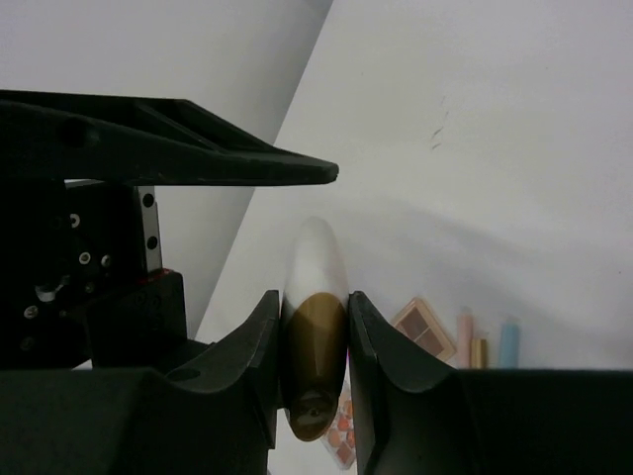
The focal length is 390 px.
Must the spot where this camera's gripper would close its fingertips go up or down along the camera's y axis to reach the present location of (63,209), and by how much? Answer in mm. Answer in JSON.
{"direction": "up", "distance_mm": 33}

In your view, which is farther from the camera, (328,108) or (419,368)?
(328,108)

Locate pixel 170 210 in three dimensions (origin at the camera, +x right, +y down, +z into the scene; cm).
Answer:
(-30.1, -6.3, 76.3)

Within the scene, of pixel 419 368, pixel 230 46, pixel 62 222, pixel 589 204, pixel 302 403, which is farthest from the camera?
pixel 230 46

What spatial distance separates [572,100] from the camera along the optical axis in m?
0.340

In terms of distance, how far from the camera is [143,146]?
0.375 ft

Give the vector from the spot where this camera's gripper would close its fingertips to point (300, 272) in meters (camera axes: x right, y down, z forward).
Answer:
(-0.005, -0.011, -0.012)

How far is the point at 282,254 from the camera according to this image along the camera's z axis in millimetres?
611

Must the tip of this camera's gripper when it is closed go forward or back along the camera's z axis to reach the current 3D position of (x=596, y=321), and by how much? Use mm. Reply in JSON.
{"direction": "forward", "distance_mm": 138}

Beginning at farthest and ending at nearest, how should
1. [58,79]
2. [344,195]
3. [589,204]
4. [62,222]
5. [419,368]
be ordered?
[58,79], [344,195], [589,204], [62,222], [419,368]

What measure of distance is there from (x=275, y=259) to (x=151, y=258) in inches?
17.49

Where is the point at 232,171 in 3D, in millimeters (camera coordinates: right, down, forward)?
(-29, -23, 125)

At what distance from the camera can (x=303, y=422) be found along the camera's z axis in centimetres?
11.7

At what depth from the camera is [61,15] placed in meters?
0.573

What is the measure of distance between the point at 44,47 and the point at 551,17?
673 millimetres

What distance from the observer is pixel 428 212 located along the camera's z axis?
0.426 metres

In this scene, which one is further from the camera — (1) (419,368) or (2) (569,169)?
(2) (569,169)

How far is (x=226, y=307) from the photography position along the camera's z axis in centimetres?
69.9

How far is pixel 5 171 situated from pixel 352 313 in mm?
102

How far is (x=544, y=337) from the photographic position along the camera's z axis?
31.0 centimetres

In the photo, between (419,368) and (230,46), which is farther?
(230,46)

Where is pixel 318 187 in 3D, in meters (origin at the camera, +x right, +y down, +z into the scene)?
(-0.007, -0.082, 0.585)

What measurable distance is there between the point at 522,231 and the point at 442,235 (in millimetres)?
81

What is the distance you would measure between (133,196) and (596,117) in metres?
0.358

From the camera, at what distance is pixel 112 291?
0.534ft

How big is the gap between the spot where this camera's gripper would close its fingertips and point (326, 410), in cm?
4.4

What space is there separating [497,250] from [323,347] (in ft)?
0.956
